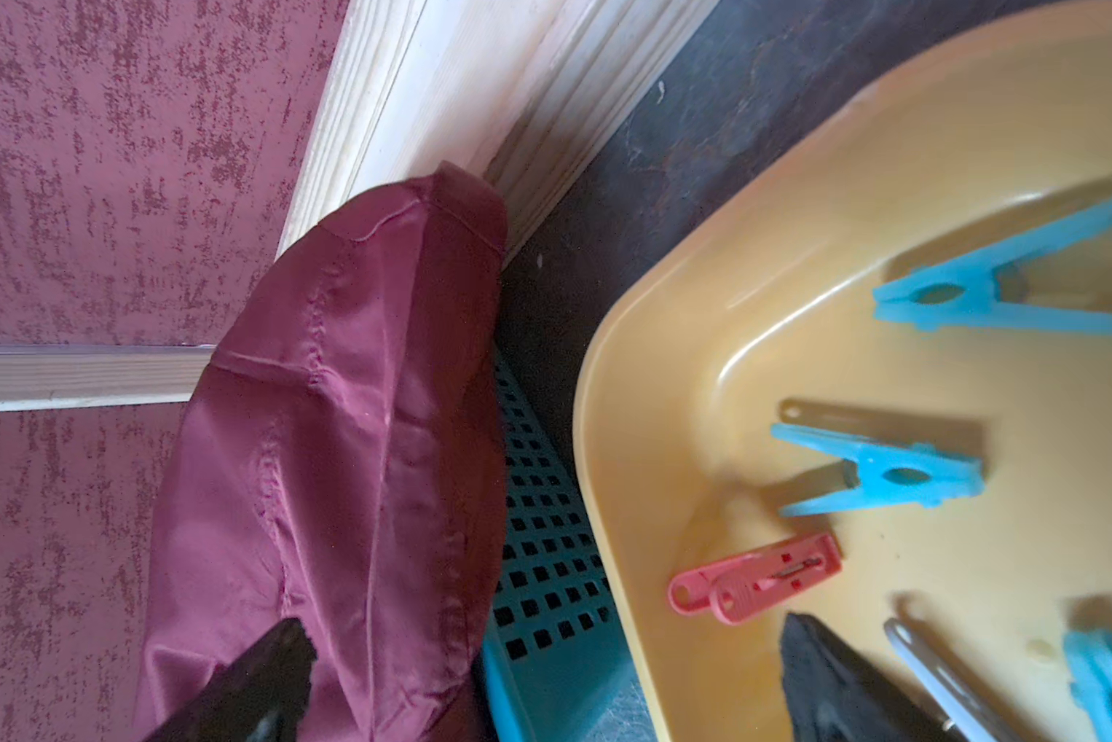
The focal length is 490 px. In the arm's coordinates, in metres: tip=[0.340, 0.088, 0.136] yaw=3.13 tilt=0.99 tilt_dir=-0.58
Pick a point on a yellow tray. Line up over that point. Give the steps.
Yellow tray: pixel (1080, 103)
Going straight down, the gripper lands at: (786, 542)
Gap right in the image: about 0.063 m
Gap up in the image: about 0.100 m
Image right, in the arm's axes = (cos(yaw), sin(yaw)) = (cos(3.13), sin(3.13)) = (-1.000, 0.012)
Image up, in the arm's axes = (-sin(yaw), cos(yaw)) = (-0.012, -1.000)
Move = gap right * image right + gap up * image up = 0.063 * (-1.000, 0.012) + 0.100 * (-0.012, -1.000) = (-0.064, -0.099) m
Goal = tip + move = (0.340, 0.088) + (-0.064, -0.099) = (0.276, -0.011) m
Distance to move = sqrt((-0.064)^2 + (-0.099)^2) = 0.118 m
Already lined up (within 0.02 m)? 0.118 >= 0.02, so no
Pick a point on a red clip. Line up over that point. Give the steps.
Red clip: pixel (745, 583)
Going straight down, the gripper lands at: (786, 542)
Gap right in the image: about -0.003 m
Gap up in the image: about -0.007 m
Image right, in the arm's axes = (cos(yaw), sin(yaw)) = (cos(3.13), sin(3.13)) = (-1.000, 0.012)
Image up, in the arm's axes = (-sin(yaw), cos(yaw)) = (-0.012, -1.000)
Move = gap right * image right + gap up * image up = -0.003 * (-1.000, 0.012) + (-0.007) * (-0.012, -1.000) = (0.003, 0.007) m
Goal = tip + move = (0.340, 0.088) + (0.003, 0.007) = (0.343, 0.095) m
Distance to move = sqrt(0.003^2 + 0.007^2) = 0.008 m
Already lined up (within 0.02 m)? 0.008 < 0.02, so yes
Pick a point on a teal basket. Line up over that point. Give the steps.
Teal basket: pixel (556, 662)
Going straight down, the gripper lands at: (786, 542)
Gap right in the image: about -0.061 m
Gap up in the image: about -0.048 m
Image right, in the arm's axes = (cos(yaw), sin(yaw)) = (cos(3.13), sin(3.13)) = (-1.000, 0.012)
Image up, in the arm's axes = (-sin(yaw), cos(yaw)) = (-0.012, -1.000)
Move = gap right * image right + gap up * image up = -0.061 * (-1.000, 0.012) + (-0.048) * (-0.012, -1.000) = (0.062, 0.047) m
Goal = tip + move = (0.340, 0.088) + (0.062, 0.047) = (0.402, 0.135) m
Distance to move = sqrt(0.062^2 + 0.047^2) = 0.078 m
Already lined up (within 0.02 m)? 0.078 >= 0.02, so no
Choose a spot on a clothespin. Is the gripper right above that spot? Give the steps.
Clothespin: pixel (949, 294)
Going straight down, the gripper lands at: (786, 542)
Gap right in the image: about 0.035 m
Gap up in the image: about 0.070 m
Image right, in the arm's axes = (cos(yaw), sin(yaw)) = (cos(3.13), sin(3.13)) = (-1.000, 0.012)
Image up, in the arm's axes = (-sin(yaw), cos(yaw)) = (-0.012, -1.000)
Move = gap right * image right + gap up * image up = 0.035 * (-1.000, 0.012) + 0.070 * (-0.012, -1.000) = (-0.036, -0.070) m
Goal = tip + move = (0.340, 0.088) + (-0.036, -0.070) = (0.304, 0.018) m
Distance to move = sqrt((-0.036)^2 + (-0.070)^2) = 0.079 m
Lined up (within 0.02 m)? 0.079 >= 0.02, so no
